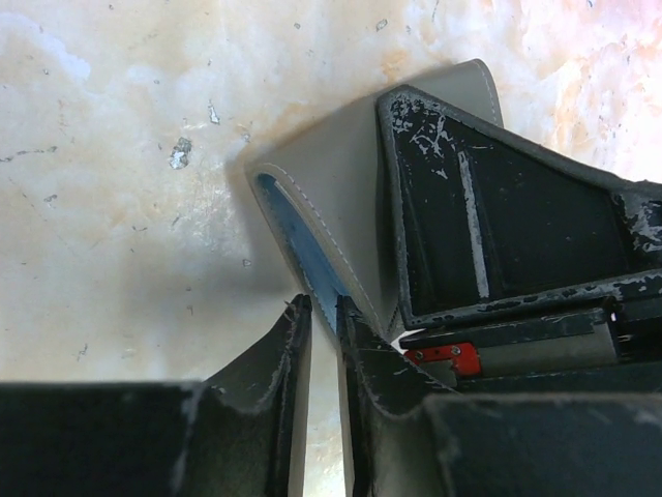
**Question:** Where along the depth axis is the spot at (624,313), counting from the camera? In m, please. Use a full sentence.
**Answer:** Seen from the camera, the spot at (624,313) lies at a depth of 0.095 meters.

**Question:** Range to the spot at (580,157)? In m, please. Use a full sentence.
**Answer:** In this image, the depth of the spot at (580,157) is roughly 0.250 meters.

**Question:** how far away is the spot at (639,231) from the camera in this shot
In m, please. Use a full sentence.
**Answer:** The spot at (639,231) sits 0.104 meters from the camera.

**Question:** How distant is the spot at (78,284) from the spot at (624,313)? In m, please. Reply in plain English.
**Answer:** Straight-line distance, the spot at (624,313) to the spot at (78,284): 0.131 meters.

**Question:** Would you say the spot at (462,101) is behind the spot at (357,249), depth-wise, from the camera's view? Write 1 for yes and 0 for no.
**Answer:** 1

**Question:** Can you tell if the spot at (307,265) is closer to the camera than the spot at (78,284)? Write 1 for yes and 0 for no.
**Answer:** 0

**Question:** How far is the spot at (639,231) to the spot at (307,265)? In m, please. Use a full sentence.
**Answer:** The Euclidean distance from the spot at (639,231) to the spot at (307,265) measures 0.094 meters.

